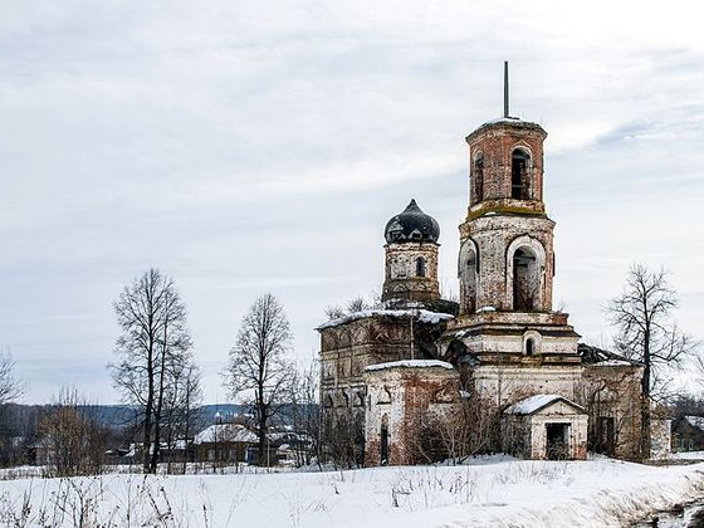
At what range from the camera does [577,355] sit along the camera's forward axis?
31.8 metres

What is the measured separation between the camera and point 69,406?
25.2 m

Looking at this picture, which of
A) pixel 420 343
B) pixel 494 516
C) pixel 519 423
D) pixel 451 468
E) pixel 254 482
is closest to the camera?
pixel 494 516

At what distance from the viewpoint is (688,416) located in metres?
69.2

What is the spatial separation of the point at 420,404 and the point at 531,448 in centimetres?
384

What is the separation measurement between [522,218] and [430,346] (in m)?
6.88

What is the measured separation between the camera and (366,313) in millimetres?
35840

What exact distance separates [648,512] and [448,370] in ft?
55.0

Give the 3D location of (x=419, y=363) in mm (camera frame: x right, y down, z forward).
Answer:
(2239, 3326, 30192)

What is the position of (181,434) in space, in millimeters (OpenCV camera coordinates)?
(-8120, 8126, 43534)

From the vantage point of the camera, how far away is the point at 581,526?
1138 centimetres

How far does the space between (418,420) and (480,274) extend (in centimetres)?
575

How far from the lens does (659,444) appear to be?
120 ft

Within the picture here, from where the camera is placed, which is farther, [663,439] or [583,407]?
[663,439]

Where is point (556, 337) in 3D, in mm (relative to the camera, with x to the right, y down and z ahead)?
(7152, 2575, 31662)

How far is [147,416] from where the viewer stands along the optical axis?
1291 inches

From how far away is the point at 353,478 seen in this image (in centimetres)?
1960

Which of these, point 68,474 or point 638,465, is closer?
point 68,474

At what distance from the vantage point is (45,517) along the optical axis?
1119cm

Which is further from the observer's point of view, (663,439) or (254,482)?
(663,439)

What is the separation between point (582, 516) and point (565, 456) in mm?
18248

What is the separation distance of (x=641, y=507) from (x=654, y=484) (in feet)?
7.45

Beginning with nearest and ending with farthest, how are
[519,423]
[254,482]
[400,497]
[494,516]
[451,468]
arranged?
1. [494,516]
2. [400,497]
3. [254,482]
4. [451,468]
5. [519,423]
